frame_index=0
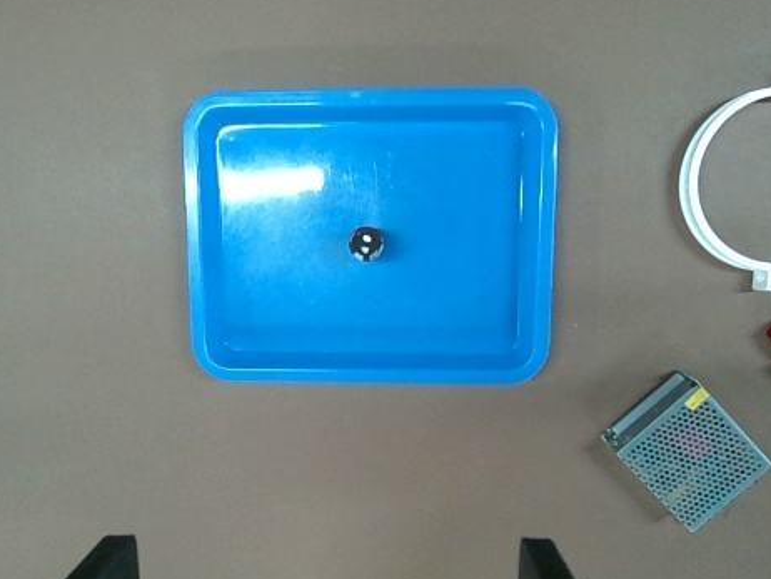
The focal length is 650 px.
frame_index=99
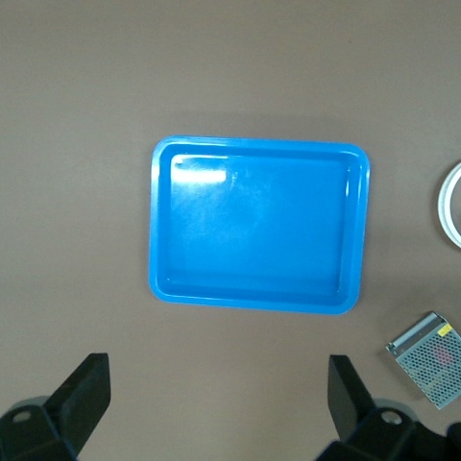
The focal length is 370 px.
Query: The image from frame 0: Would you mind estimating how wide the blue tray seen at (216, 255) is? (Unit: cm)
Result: 33.3
